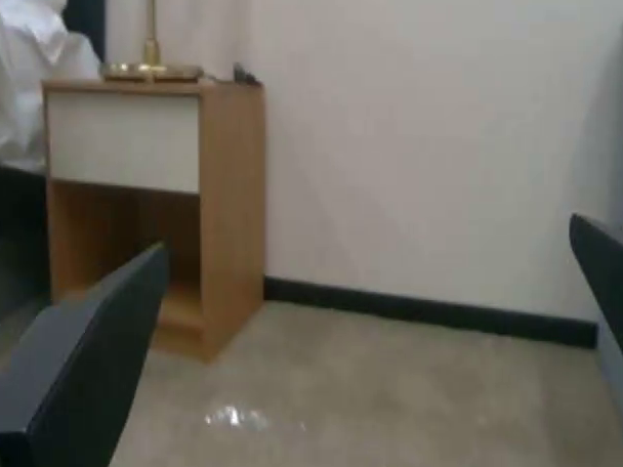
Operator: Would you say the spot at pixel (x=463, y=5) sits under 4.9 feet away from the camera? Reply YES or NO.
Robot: YES
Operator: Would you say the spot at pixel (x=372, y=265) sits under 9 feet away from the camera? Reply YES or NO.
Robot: YES
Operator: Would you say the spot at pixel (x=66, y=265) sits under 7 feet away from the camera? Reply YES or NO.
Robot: YES
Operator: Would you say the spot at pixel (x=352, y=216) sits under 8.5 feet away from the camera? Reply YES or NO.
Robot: YES
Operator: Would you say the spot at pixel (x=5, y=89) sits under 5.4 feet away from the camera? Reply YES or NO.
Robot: YES
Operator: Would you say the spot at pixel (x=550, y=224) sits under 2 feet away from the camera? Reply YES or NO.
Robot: NO
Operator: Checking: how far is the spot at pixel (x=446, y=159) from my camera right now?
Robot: approx. 4.0 feet
